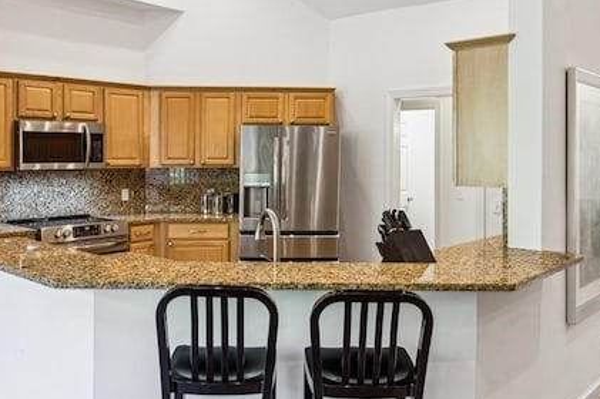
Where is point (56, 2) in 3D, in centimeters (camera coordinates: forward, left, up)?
(508, 221, 179)

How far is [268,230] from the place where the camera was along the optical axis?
216 inches

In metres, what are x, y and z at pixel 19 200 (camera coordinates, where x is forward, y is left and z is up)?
(5.05, 2.48, 0.00)

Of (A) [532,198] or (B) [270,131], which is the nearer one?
(A) [532,198]

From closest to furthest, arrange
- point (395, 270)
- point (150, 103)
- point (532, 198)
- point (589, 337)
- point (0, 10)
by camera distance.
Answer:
point (395, 270), point (532, 198), point (589, 337), point (0, 10), point (150, 103)

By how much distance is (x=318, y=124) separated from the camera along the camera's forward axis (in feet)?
19.3

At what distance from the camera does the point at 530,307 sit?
2.77m

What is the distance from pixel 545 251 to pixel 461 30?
2.91m

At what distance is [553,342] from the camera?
3.03m

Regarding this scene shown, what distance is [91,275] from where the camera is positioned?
87.2 inches

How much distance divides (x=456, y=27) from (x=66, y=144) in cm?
367

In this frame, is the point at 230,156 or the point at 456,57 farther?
the point at 230,156

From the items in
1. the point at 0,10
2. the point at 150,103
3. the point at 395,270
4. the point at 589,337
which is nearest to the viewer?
the point at 395,270

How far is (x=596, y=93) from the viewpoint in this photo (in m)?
3.41

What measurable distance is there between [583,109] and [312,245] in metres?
2.94

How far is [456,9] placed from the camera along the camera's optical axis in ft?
17.1

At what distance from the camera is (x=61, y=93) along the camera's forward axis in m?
5.04

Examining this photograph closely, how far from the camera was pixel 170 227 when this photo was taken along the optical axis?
5439mm

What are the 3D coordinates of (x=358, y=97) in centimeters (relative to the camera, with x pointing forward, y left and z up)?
(593, -60, 106)

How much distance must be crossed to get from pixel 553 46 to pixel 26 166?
13.3 feet

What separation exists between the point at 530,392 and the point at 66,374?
2.11m

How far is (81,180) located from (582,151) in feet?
14.2

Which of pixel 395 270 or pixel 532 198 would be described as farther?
pixel 532 198
